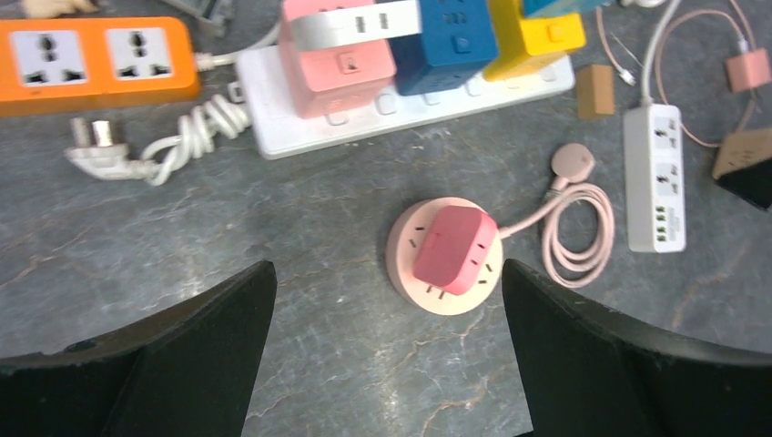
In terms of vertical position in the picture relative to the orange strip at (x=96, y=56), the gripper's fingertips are further down.
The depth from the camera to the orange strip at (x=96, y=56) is 25.1 cm.
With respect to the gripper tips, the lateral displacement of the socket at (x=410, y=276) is 1.7 cm to the right.
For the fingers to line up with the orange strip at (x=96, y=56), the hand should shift 18.8 cm to the left.
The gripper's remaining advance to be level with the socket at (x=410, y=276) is 8.8 cm.
